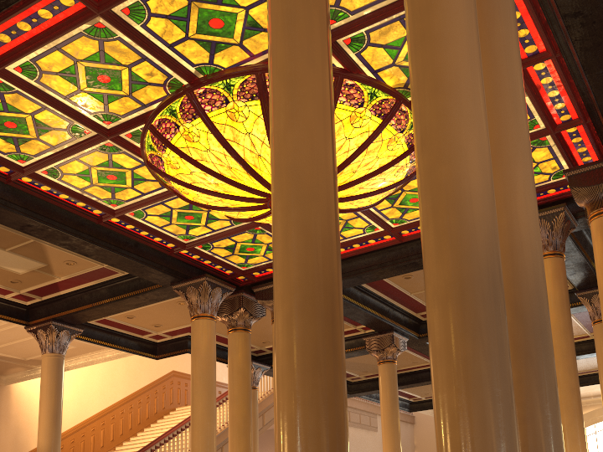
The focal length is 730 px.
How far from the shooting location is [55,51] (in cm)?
655

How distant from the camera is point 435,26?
143 inches

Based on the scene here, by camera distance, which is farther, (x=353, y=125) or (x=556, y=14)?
(x=353, y=125)

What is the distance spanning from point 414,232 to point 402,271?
776 millimetres

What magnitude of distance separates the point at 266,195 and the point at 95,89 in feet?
6.05

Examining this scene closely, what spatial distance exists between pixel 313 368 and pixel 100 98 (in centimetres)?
457

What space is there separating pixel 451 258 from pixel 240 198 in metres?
4.83

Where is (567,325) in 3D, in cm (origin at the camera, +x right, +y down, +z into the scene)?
(315, 114, 835)

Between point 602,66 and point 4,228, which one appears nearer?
point 602,66

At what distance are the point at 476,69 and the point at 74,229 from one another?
6.63 metres

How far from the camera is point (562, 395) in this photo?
8.00 meters

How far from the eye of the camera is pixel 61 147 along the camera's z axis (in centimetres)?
789

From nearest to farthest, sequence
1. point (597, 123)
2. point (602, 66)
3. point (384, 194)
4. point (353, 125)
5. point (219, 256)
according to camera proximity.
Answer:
point (602, 66) < point (353, 125) < point (597, 123) < point (384, 194) < point (219, 256)

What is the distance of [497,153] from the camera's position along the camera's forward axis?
4154 millimetres

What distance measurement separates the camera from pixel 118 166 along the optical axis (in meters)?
8.24

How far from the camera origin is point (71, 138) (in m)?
7.74

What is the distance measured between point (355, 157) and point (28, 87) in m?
2.97

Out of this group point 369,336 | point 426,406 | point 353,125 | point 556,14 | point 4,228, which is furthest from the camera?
point 426,406

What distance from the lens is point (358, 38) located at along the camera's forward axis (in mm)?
6459

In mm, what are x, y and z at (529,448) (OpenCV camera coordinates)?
(1158, 1097, 3455)

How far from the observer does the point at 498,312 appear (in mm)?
3061

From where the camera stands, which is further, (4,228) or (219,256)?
(219,256)

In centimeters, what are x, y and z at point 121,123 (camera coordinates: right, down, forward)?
(-173, -95, 752)
